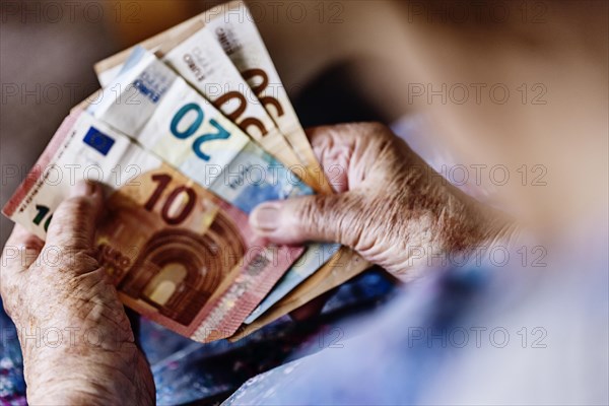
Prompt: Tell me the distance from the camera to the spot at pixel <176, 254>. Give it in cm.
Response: 46.5 centimetres

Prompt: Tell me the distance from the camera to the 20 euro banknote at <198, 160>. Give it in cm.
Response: 46.5 centimetres

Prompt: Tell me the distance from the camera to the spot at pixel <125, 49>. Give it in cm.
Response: 47.2 centimetres

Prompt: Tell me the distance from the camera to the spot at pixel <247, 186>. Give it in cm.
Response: 46.6 centimetres

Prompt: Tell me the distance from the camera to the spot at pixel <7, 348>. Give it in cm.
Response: 46.1 centimetres

